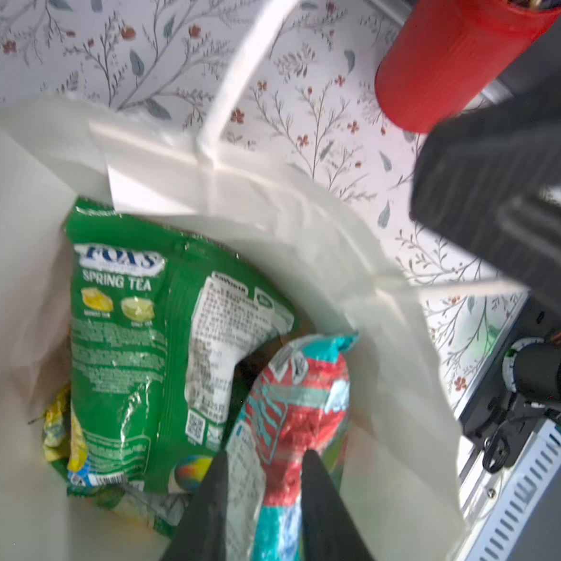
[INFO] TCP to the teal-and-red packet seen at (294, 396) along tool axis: 2.9 centimeters
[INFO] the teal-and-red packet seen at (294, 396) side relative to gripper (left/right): right
